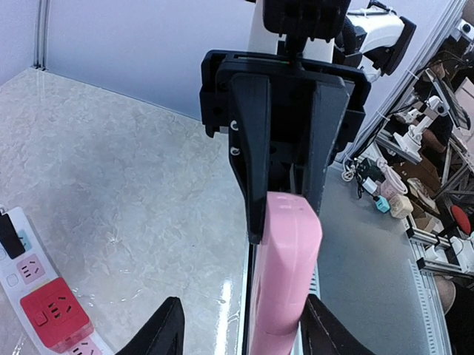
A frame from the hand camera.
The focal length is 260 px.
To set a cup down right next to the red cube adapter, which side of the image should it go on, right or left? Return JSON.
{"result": "left"}
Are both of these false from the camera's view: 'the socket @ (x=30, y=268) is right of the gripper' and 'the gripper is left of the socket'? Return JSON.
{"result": "yes"}
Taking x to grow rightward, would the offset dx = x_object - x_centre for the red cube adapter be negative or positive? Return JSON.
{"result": "negative"}
